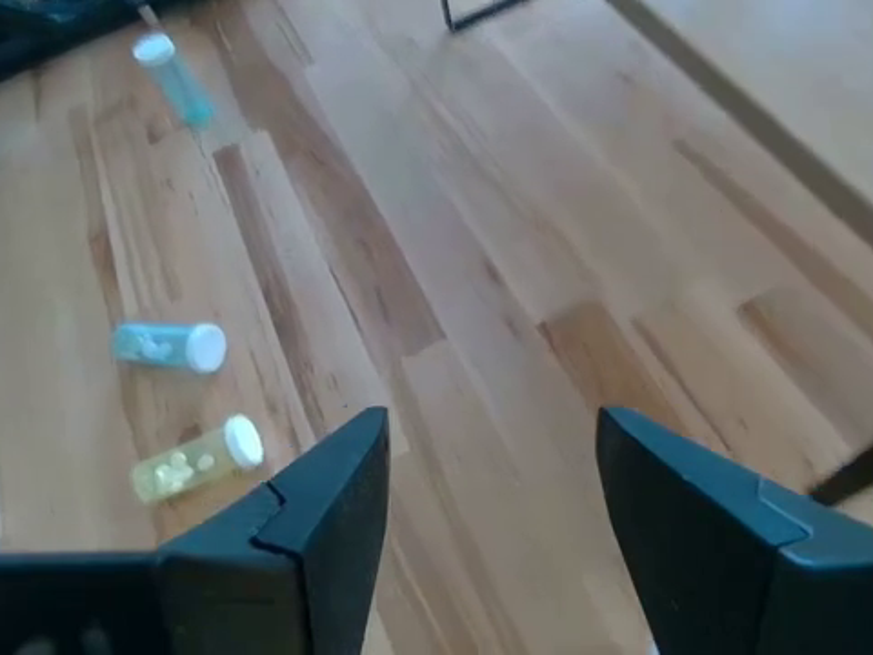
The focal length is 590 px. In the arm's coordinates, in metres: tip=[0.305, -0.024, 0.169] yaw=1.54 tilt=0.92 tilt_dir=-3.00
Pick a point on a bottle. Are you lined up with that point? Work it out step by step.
Bottle: at (222, 452)
Going straight down, the gripper lands at: (556, 576)
Offset right in the image ≈ -0.165 m
Offset up in the image ≈ 0.060 m
Image right, in the arm's axes = (cos(yaw), sin(yaw)) = (cos(1.54), sin(1.54)) = (0.031, 1.000)
Image up, in the arm's axes = (-sin(yaw), cos(yaw)) = (-1.000, 0.031)
Move = offset right * image right + offset up * image up = -0.165 * (0.031, 1.000) + 0.060 * (-1.000, 0.031) = (-0.065, -0.163) m
New position = tip + move = (0.305, -0.024) + (-0.065, -0.163) = (0.240, -0.187) m
Distance to move = sqrt((-0.065)^2 + (-0.163)^2) = 0.175 m
Lined up (within 0.02 m)? 0.175 >= 0.02, so no
